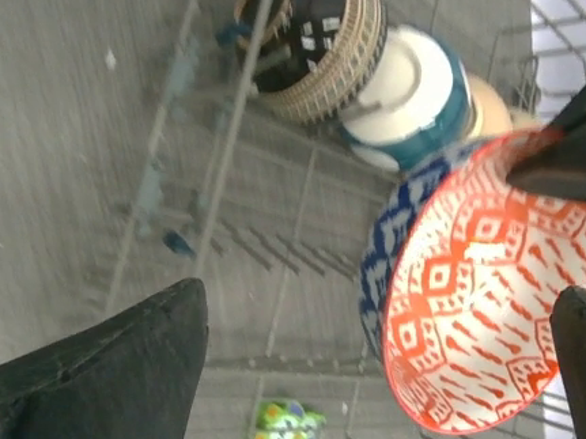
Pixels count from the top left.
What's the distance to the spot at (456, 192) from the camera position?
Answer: roughly 9.1 in
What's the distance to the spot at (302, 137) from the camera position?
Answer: roughly 20.2 in
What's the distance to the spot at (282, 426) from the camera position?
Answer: roughly 20.1 in
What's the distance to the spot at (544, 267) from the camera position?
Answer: roughly 9.7 in
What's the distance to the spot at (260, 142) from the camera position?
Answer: roughly 19.4 in
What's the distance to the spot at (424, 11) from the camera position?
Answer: roughly 23.6 in
